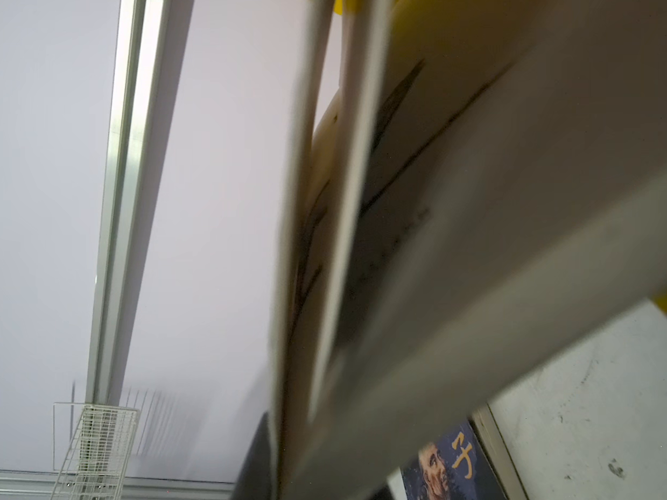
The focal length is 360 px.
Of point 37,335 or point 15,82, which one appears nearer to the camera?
point 15,82

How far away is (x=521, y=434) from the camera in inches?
13.67

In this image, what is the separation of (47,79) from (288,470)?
1.199 ft

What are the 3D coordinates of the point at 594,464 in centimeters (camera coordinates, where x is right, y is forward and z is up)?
(18.8, 29.1, -14.4)

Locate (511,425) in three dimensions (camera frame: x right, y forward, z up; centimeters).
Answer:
(16.1, 35.7, -14.8)

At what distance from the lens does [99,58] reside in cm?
28.1

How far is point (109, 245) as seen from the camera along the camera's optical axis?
1.219 feet

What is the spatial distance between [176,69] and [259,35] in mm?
78

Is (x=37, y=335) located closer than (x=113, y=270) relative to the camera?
No

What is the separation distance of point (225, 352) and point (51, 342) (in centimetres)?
24.3

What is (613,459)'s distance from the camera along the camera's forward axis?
28.1 cm

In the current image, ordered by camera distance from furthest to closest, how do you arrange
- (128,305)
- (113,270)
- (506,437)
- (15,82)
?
(128,305) → (113,270) → (506,437) → (15,82)

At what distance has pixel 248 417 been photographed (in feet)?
2.369

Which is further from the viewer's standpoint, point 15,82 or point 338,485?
point 15,82

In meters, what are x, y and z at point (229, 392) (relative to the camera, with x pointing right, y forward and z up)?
(-0.187, 0.650, -0.233)

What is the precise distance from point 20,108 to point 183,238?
19.0 cm

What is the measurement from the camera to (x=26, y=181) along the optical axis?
13.33 inches

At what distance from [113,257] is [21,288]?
0.497 feet

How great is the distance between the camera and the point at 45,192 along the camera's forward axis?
34.8 cm

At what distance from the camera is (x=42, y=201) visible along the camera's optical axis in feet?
1.164

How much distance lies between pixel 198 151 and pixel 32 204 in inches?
7.33

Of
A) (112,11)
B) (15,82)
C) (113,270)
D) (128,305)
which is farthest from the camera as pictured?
(128,305)

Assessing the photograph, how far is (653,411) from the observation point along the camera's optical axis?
0.265 meters
